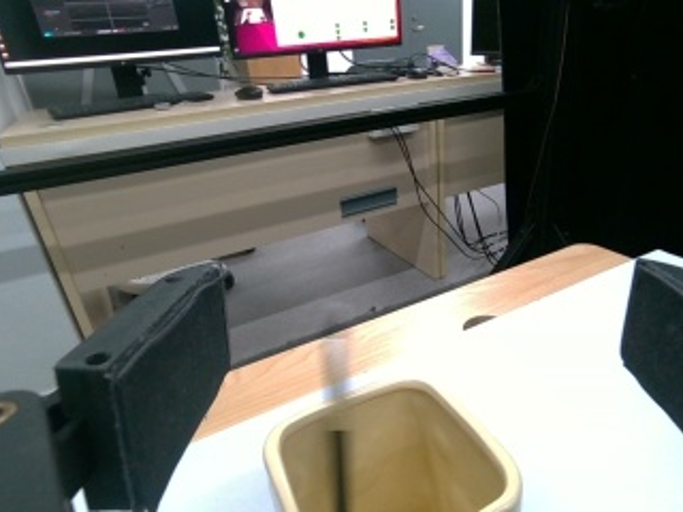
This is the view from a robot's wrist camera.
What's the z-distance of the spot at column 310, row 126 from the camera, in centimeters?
105.1
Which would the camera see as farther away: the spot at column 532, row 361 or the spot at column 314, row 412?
spot at column 532, row 361
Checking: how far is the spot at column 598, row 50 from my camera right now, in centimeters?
122.6
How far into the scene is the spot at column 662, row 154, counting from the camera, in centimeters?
118.7
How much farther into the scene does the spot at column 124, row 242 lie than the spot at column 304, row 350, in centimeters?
83.1
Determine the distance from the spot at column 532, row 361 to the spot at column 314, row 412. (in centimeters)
24.4
